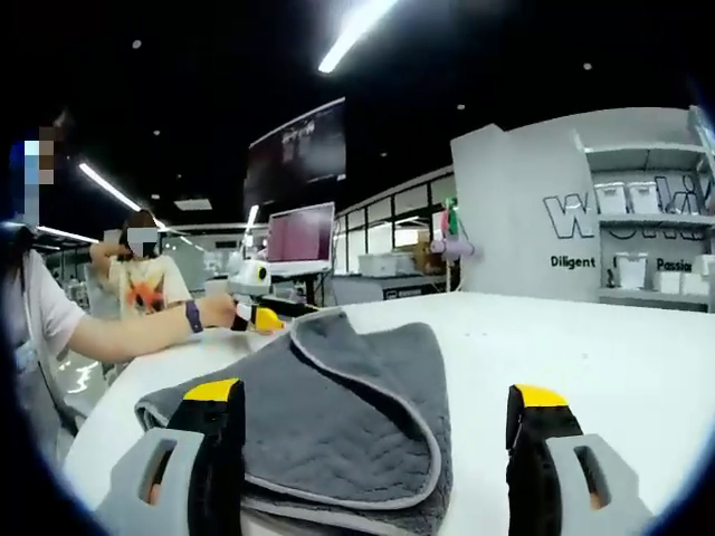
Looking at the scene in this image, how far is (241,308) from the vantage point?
1.083 ft

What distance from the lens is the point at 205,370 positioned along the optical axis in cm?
26.6

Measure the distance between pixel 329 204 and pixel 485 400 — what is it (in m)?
0.837

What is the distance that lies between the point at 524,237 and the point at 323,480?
280.7cm

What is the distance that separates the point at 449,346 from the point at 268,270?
35.9cm

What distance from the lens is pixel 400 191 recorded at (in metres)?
4.621

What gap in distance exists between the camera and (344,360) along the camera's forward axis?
257 mm

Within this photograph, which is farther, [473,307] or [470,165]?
[470,165]

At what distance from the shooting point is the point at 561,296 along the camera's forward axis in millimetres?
1908

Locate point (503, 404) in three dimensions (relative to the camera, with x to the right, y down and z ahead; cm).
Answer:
(13.1, 12.4, 18.5)

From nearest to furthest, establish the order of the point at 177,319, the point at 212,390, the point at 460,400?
the point at 212,390
the point at 460,400
the point at 177,319

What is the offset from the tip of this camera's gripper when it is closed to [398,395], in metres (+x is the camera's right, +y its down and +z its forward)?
(0.010, 0.036, 0.043)

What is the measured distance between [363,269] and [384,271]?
34.3cm

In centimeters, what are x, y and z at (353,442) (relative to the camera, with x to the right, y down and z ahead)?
(-1.2, 10.8, 13.0)

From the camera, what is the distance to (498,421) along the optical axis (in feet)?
0.530

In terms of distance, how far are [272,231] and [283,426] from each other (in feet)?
3.193

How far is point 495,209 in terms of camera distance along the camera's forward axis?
2368mm

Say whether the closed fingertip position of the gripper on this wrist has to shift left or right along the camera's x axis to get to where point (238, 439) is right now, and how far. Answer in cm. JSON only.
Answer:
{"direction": "left", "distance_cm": 6.2}

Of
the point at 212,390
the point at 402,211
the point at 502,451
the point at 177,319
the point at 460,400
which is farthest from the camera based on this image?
the point at 402,211

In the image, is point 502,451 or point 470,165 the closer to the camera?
point 502,451

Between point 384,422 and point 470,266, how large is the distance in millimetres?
2743

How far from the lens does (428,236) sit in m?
4.186

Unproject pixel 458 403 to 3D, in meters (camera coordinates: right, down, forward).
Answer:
(0.087, 0.124, 0.204)

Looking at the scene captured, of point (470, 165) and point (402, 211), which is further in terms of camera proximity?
point (402, 211)

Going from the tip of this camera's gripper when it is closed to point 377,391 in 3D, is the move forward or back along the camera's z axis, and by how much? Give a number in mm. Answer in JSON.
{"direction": "forward", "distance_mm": 54}

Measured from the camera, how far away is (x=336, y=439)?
0.437 feet

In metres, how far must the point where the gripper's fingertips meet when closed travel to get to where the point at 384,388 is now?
0.071
